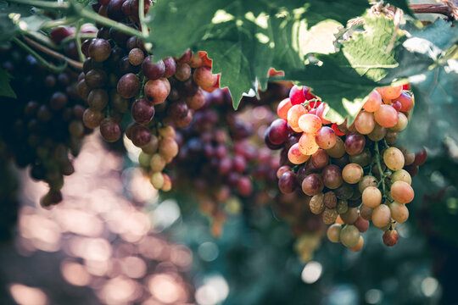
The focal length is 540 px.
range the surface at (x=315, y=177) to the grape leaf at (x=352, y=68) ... 9.4 centimetres
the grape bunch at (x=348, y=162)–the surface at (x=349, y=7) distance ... 12.6 centimetres
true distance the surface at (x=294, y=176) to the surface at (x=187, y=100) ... 12.7 centimetres
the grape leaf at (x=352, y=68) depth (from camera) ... 43.0 centimetres
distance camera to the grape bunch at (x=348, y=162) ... 44.9 centimetres
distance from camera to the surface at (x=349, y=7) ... 41.5 centimetres
